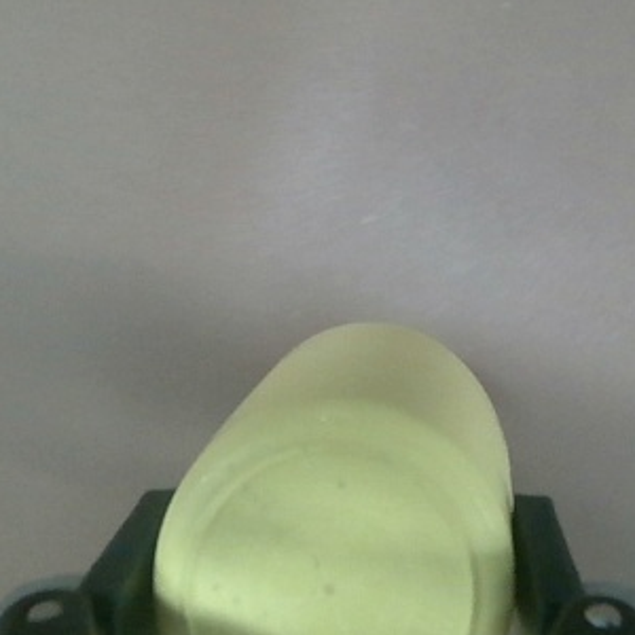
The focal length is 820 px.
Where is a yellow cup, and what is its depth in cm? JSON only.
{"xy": [333, 572], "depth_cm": 11.8}
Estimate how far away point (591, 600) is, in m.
0.116
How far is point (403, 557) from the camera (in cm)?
11.8
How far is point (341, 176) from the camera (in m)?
0.292
